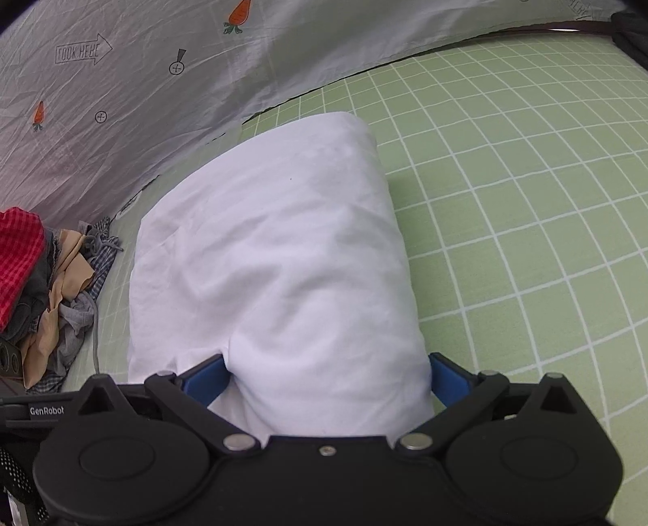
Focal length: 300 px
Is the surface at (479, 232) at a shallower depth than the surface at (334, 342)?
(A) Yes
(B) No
(B)
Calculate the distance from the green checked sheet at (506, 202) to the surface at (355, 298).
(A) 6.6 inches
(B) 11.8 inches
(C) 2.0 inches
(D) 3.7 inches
(A)
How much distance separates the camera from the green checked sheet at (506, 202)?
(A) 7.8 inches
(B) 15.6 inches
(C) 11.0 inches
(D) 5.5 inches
(A)
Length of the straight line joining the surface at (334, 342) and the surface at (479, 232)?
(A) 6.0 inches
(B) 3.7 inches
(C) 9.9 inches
(A)
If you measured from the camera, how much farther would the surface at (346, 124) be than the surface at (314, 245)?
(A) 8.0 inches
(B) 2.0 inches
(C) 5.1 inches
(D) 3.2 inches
(B)
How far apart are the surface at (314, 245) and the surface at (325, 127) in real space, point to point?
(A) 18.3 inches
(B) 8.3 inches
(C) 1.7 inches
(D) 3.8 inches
(D)
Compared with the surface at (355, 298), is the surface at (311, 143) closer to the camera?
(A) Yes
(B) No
(B)
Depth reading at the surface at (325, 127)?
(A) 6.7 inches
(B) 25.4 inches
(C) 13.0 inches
(A)
